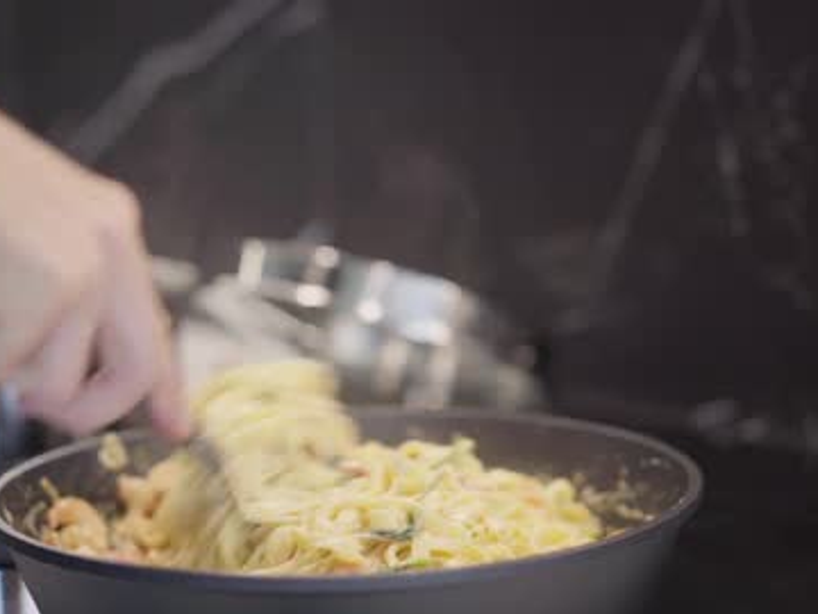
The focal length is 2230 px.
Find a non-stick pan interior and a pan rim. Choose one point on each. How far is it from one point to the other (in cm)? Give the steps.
Non-stick pan interior: pixel (494, 444), depth ≈ 96.4 cm
Pan rim: pixel (373, 578), depth ≈ 73.1 cm
Offset in the image plane ≈ 6.6 cm
Depth offset = 96.4 - 73.1 = 23.3 cm
Straight-line distance = √(offset in the image plane² + depth offset²) = √(6.6² + 23.3²) = 24.2 cm
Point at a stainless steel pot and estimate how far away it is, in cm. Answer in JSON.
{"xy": [394, 328], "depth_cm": 125.6}
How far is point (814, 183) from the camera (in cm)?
107.9
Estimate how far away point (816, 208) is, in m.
1.081
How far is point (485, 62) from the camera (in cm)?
124.8
